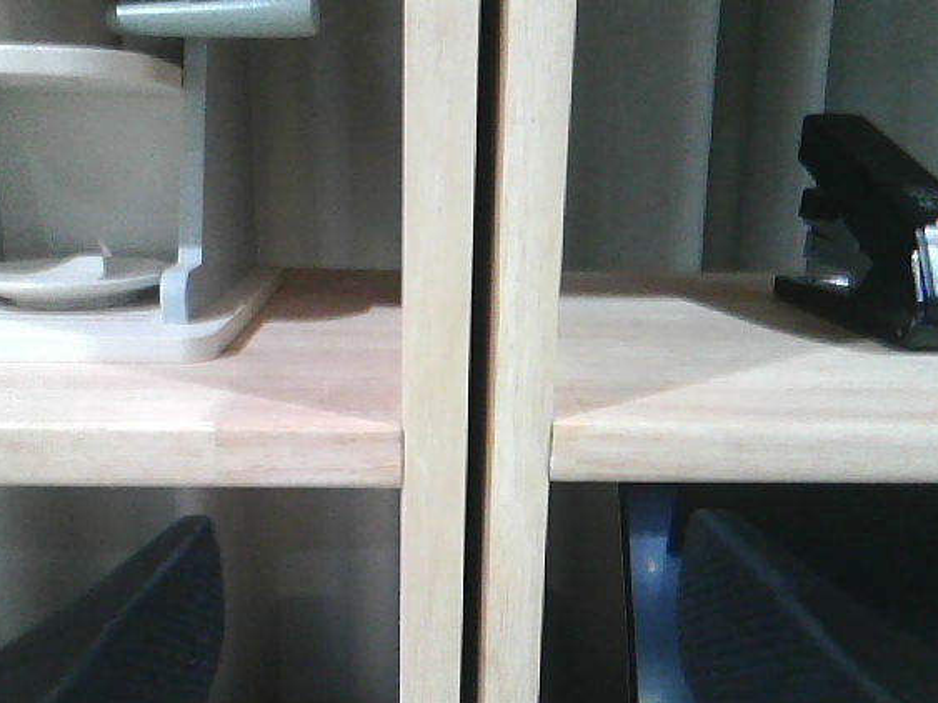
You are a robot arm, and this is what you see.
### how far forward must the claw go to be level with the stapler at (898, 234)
The forward distance from the fingertips along the gripper's axis to the stapler at (898, 234) is 242 mm.

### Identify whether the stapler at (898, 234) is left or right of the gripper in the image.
To line up with the stapler at (898, 234), the gripper must shift right.

